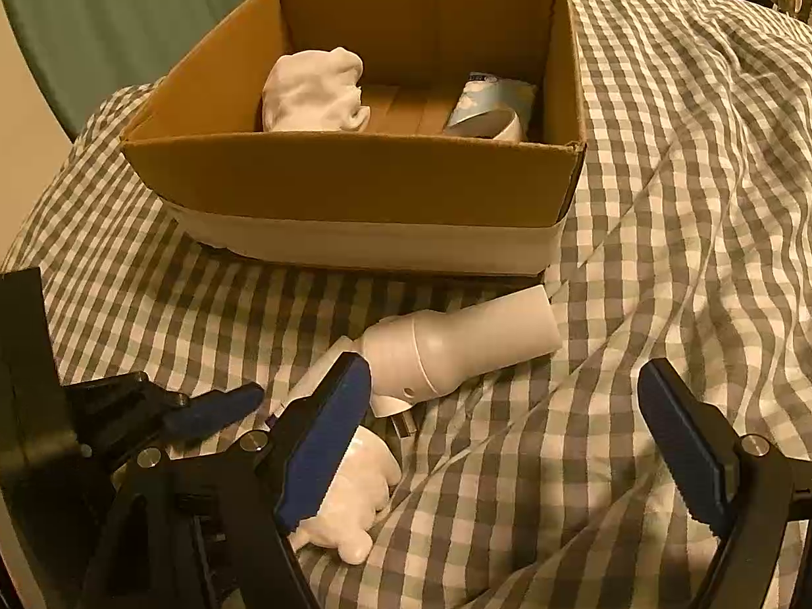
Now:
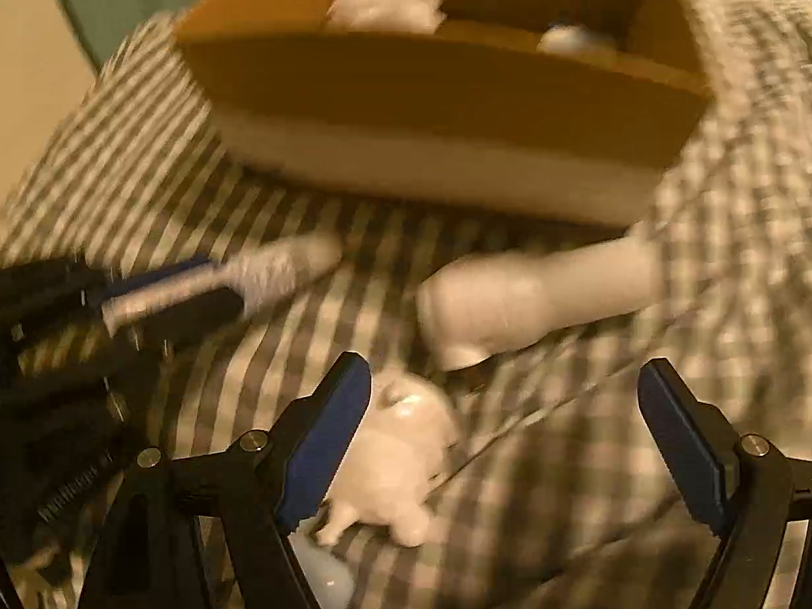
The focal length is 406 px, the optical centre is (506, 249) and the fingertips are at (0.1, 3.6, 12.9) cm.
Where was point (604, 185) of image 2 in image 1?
[505, 243]
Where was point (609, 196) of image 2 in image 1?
[511, 252]
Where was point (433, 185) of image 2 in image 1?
[358, 257]
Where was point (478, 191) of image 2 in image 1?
[395, 259]
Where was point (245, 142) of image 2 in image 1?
[197, 227]
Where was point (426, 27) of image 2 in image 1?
[346, 101]
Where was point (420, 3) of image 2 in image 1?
[340, 78]
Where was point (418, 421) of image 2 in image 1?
[361, 461]
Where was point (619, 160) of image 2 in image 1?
[510, 224]
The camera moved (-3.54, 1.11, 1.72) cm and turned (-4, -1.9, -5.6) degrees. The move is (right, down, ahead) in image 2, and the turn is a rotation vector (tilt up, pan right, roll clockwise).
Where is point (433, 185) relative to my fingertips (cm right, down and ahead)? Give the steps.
In image 1: (358, 257)
Lens distortion: too large to triangulate
Depth ≈ 17.1 cm
Right of the camera = (x − centre x) × depth ÷ focal length = (433 − 506) × 17.1 ÷ 406 = -3.1 cm
Down from the camera = (y − centre y) × depth ÷ focal length = (185 − 249) × 17.1 ÷ 406 = -2.7 cm
From the fingertips = (right, down, depth) − fingertips = (-3.1, -2.7, 17.1) − (0.1, 3.6, 12.9) = (-3.2, -6.3, 4.2) cm
Between the fingers? no
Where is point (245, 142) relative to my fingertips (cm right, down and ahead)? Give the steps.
In image 1: (197, 227)
Lens distortion: too large to triangulate
Depth ≈ 16.0 cm
Right of the camera ≈ -12.5 cm
Down from the camera ≈ -5.1 cm
From the fingertips = (right, down, depth) − fingertips = (-12.5, -5.1, 16.0) − (0.1, 3.6, 12.9) = (-12.6, -8.7, 3.1) cm
Between the fingers? no
